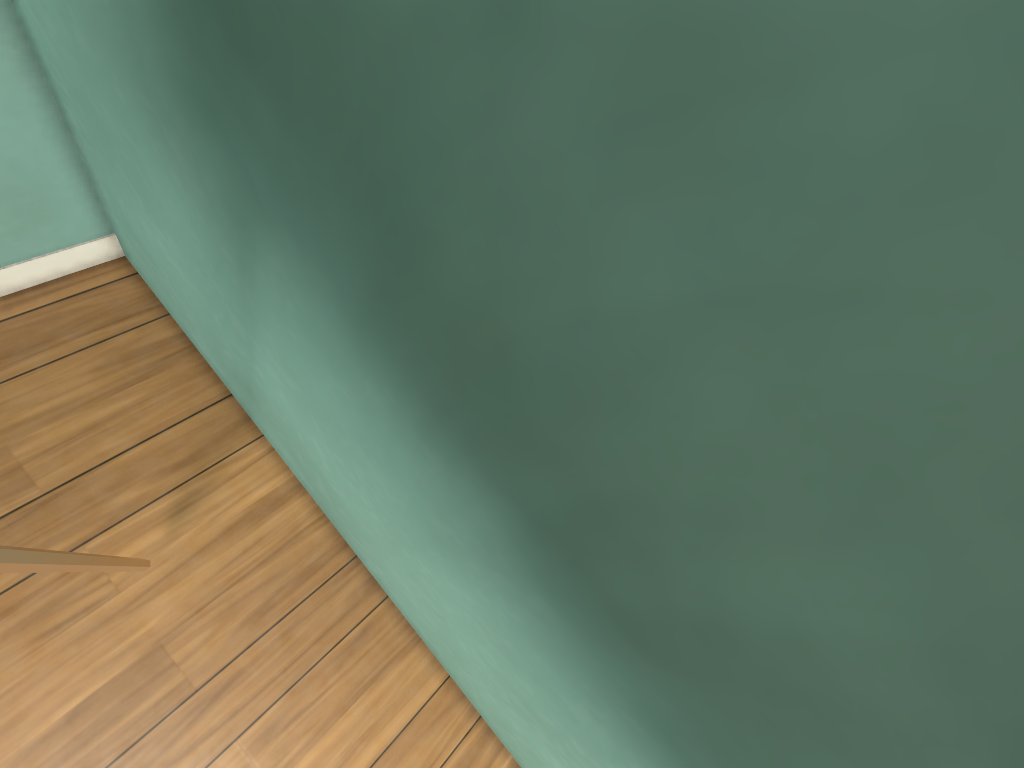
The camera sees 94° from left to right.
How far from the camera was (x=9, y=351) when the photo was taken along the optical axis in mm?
1044

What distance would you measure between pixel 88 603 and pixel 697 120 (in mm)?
1340

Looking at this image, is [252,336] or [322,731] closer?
[252,336]

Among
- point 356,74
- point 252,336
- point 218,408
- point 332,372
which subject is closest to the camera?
point 356,74

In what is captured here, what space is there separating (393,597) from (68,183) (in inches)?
44.32

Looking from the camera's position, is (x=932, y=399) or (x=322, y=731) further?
(x=322, y=731)

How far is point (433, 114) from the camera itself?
24.2 centimetres

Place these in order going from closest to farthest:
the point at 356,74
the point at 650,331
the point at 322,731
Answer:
1. the point at 650,331
2. the point at 356,74
3. the point at 322,731

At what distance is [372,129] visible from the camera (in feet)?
0.922

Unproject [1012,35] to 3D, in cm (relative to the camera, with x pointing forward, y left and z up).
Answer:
(10.9, -11.5, 8.0)

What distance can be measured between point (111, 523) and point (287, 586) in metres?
0.390

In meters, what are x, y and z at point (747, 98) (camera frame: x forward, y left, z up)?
(0.149, -0.074, 0.090)

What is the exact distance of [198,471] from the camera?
1.125 meters

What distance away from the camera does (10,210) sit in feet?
3.027

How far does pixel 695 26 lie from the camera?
148 mm

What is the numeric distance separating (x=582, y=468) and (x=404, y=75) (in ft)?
0.817

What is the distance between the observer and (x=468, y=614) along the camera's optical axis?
74.5cm

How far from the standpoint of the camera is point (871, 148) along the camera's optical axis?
135mm

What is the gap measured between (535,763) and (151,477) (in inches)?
42.20

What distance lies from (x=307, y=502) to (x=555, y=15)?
1.240m

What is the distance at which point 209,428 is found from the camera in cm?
116.4

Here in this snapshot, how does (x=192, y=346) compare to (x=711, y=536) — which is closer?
(x=711, y=536)

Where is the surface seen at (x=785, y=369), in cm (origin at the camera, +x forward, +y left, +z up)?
(18.7, -10.8, 0.6)
